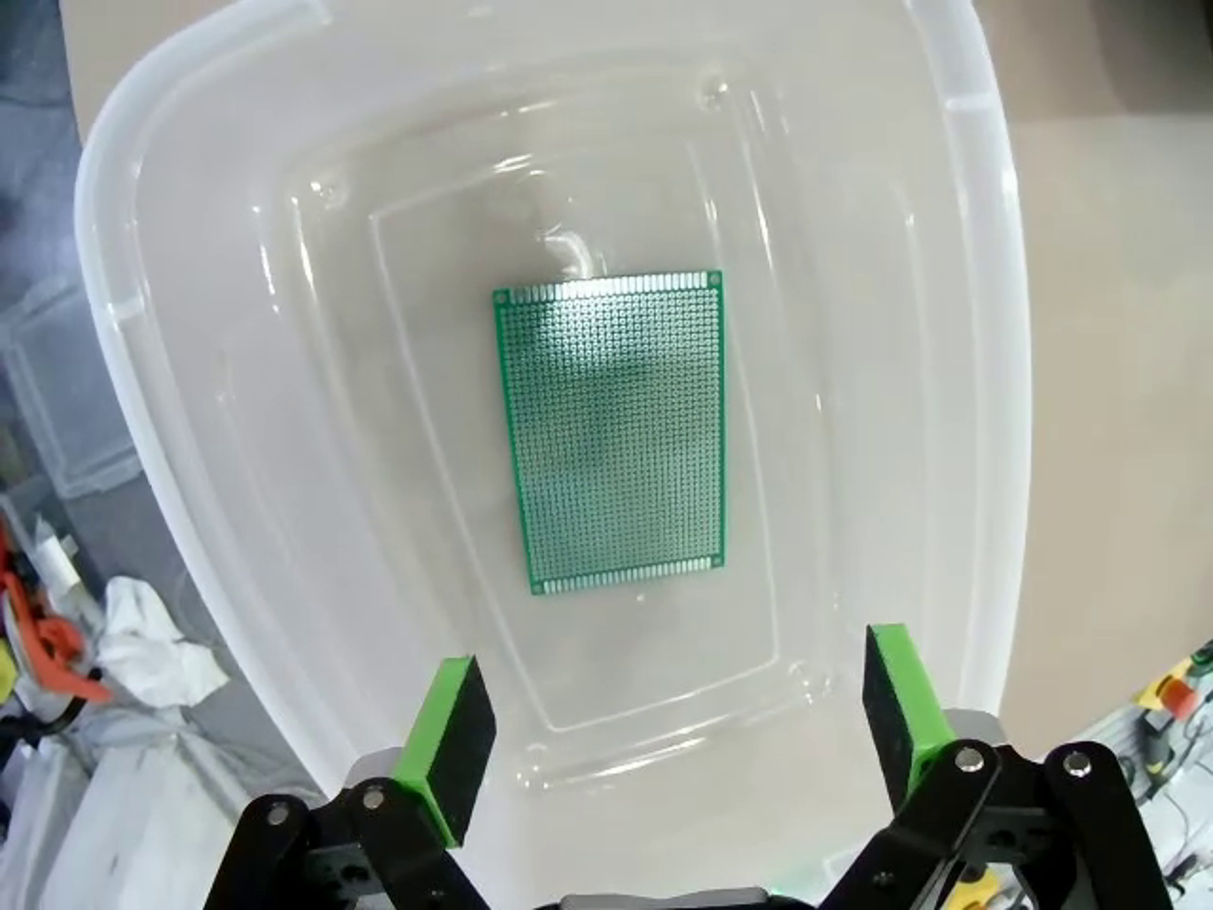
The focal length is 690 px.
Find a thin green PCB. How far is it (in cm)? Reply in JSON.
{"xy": [613, 361], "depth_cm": 24.5}
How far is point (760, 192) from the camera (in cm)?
23.1
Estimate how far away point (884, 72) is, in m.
0.15
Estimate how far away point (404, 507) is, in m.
0.25
